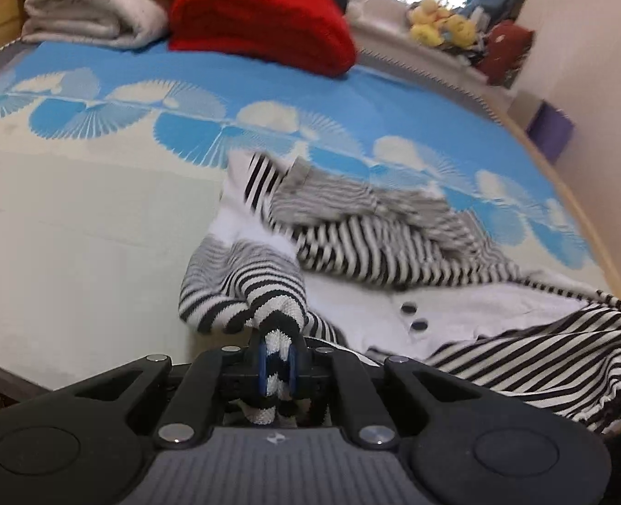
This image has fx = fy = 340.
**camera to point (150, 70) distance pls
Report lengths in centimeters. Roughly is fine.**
73 centimeters

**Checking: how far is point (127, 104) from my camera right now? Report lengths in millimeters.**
598 millimeters

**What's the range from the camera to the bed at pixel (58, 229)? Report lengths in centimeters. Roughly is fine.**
37 centimeters

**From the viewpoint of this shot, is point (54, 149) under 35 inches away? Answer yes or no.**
Yes

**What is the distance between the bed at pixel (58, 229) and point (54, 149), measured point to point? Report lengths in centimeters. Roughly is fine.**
21 centimeters

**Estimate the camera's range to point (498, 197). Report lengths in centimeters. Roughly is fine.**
79 centimeters

